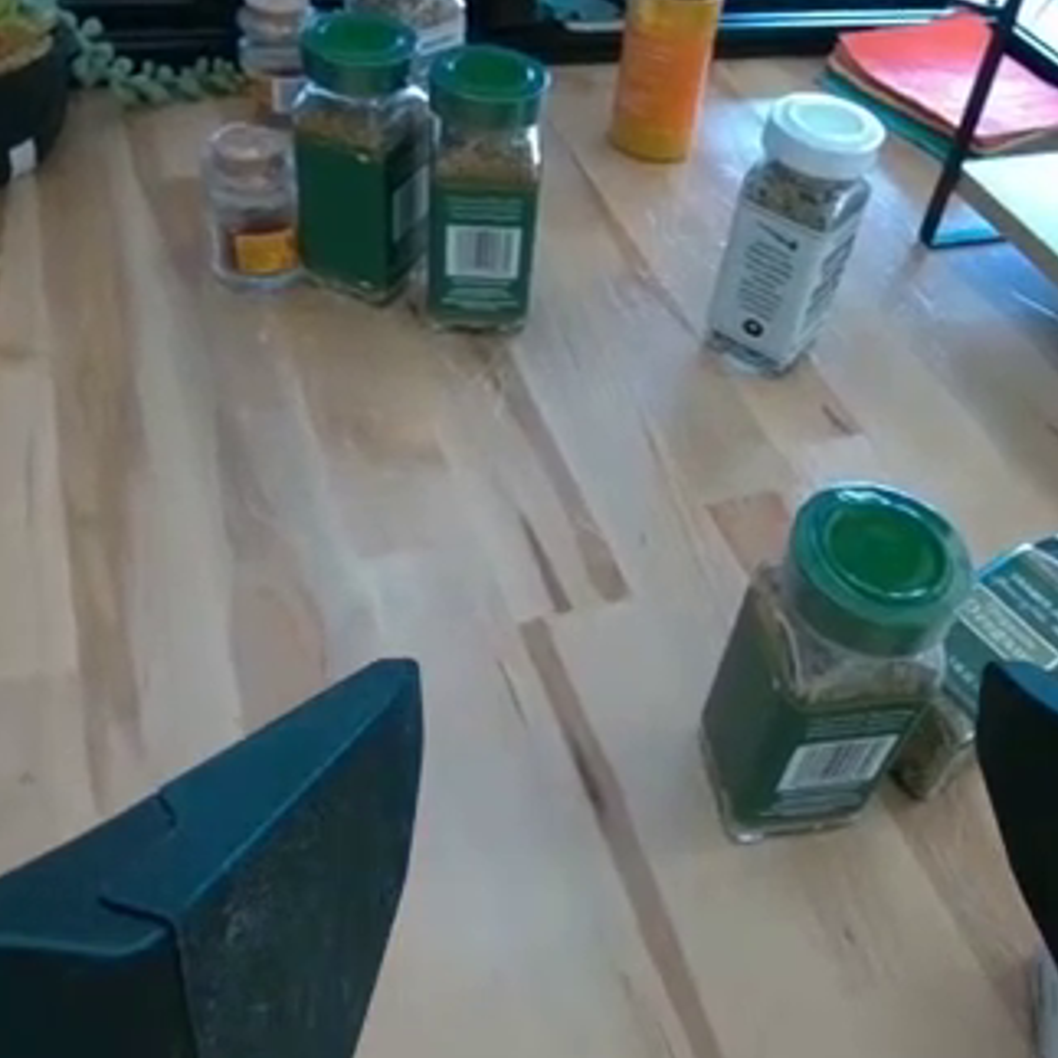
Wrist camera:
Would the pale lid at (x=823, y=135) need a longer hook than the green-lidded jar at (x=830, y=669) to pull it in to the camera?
Yes.

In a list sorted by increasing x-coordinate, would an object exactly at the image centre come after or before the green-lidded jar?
Before.

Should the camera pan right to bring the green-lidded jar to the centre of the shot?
Yes.

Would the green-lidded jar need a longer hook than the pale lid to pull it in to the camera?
No.

